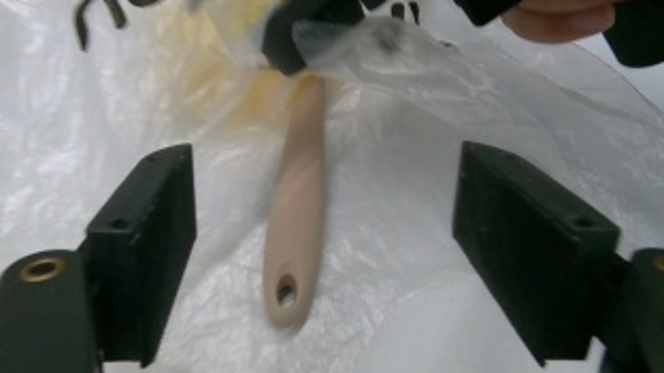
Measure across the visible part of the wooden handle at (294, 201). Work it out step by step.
Physical span ~ 2.3 cm
Edges: (274, 199), (324, 204)
Span in the image = sqrt((324 - 274)**2 + (204 - 199)**2) = 50 px
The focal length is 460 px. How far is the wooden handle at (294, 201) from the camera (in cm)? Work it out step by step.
Depth = focal length * physical span / span in the image = 460 * 2.3 / 50 = 21.2 cm
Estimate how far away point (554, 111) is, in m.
0.252
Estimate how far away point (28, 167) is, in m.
0.223
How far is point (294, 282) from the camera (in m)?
0.186
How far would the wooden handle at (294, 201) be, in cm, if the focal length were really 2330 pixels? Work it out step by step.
Depth = focal length * physical span / span in the image = 2330 * 2.3 / 50 = 107.2 cm
